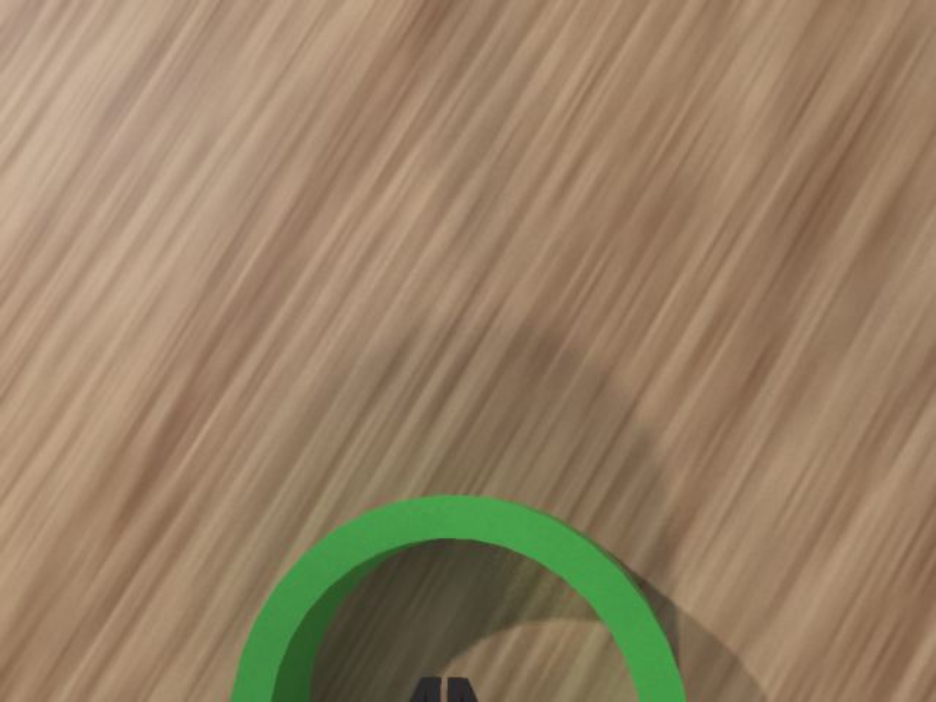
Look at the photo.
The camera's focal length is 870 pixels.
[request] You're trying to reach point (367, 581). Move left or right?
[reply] left
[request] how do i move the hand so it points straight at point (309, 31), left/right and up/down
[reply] 1.5 inches to the left, then 5.3 inches up
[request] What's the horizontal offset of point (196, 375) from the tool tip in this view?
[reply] 2.5 inches to the left
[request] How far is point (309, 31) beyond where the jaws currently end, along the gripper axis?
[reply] approximately 4.1 inches
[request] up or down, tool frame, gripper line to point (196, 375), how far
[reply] 1.7 inches up
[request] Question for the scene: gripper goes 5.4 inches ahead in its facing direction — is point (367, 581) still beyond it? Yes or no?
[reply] no
